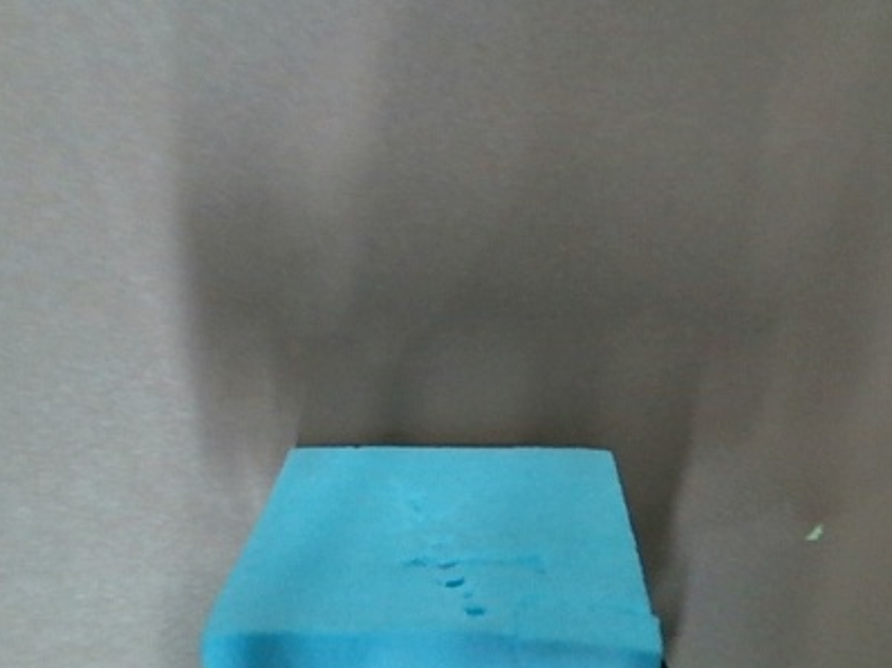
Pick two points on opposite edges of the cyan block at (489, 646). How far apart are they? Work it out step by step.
True span: about 6.0 cm
Edge pixels: (202, 646), (660, 646)
Apparent span = 660 - 202 = 458 px
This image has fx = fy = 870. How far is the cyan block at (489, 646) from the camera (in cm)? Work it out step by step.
Depth = focal length * true span / apparent span = 870 * 6.0 / 458 = 11.4 cm
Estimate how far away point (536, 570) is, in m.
0.128
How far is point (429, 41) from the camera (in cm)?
15.1
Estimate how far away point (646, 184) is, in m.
0.164
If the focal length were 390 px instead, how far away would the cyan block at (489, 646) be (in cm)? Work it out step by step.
Depth = focal length * true span / apparent span = 390 * 6.0 / 458 = 5.1 cm
